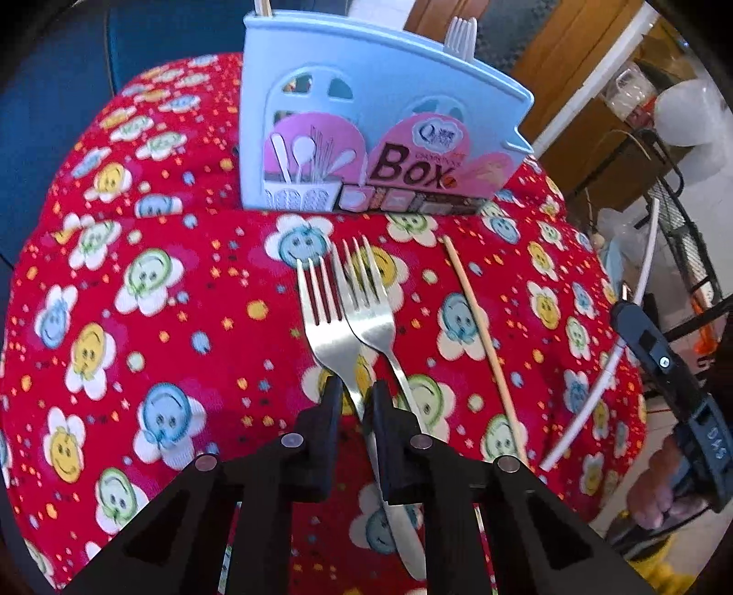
the surface at (198, 317) distance from lens: 12 centimeters
camera range to the surface at (413, 240): 17 centimeters
range offset the surface at (600, 359) behind the surface at (148, 343): 8 centimeters
camera proximity the surface at (500, 144) vs the surface at (563, 393): the surface at (500, 144)
3D distance between the surface at (401, 248) and the surface at (600, 359): 21 centimeters
